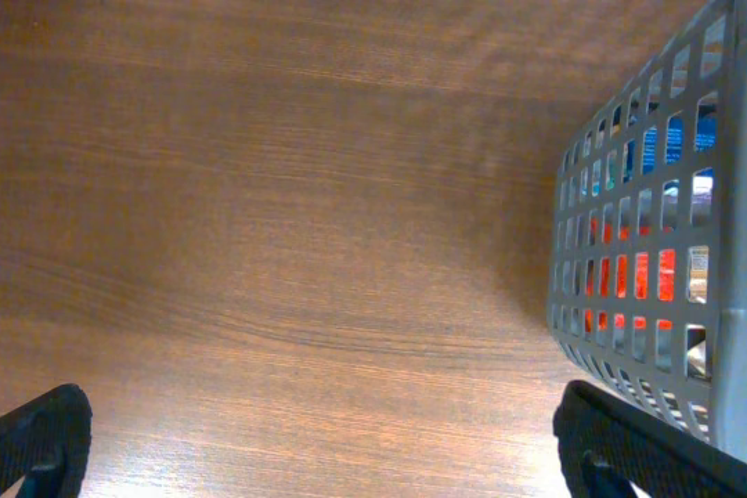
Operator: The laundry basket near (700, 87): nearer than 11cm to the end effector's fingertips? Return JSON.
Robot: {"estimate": false}
